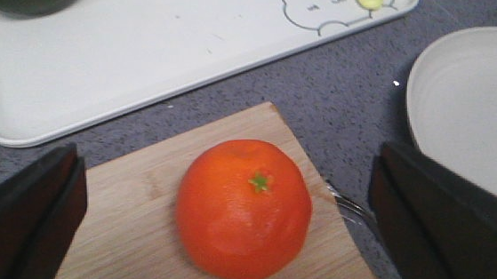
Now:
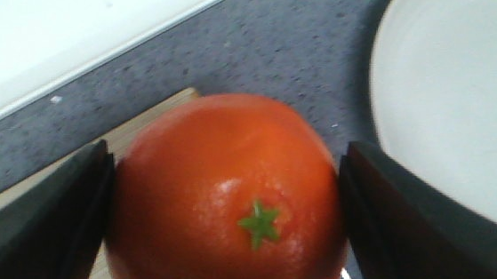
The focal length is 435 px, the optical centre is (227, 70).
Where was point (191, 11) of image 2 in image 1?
[269, 57]
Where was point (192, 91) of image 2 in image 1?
[269, 104]
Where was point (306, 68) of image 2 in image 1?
[354, 105]
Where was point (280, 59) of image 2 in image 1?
[334, 98]
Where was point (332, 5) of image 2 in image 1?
[372, 67]
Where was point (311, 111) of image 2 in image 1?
[360, 134]
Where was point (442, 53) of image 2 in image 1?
[461, 104]
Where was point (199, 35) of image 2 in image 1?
[273, 77]
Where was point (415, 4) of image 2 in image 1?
[436, 67]
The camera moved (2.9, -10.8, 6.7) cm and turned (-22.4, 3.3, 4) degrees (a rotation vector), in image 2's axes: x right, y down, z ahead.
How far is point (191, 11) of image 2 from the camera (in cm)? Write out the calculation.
Same point in image 1: (269, 57)
Lens distortion: small
Without the rotation = (269, 57) rotated by (22.4, -3.3, -4) degrees = (239, -127)
Disparity in y = -127 − 11 = -138 px
Pixels from centre = -127 − 70 = -197 px
Depth = (focal length × move down − pixels from centre × move ahead) / disparity = (435 × (-10.8) − (-197) × 6.7) / (-138) = (-4698 − (-1319.9)) / (-138) = -3378.1 / (-138) = 24.5 cm
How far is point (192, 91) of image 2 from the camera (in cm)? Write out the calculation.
Same point in image 1: (269, 104)
Lens distortion: small
Without the rotation = (269, 104) rotated by (22.4, -3.3, -4) degrees = (241, -73)
Disparity in y = -73 − 91 = -164 px
Pixels from centre = -73 − 70 = -143 px
Depth = (focal length × move down − pixels from centre × move ahead) / disparity = (435 × (-10.8) − (-143) × 6.7) / (-164) = (-4698 − (-958.1)) / (-164) = -3739.9 / (-164) = 22.8 cm
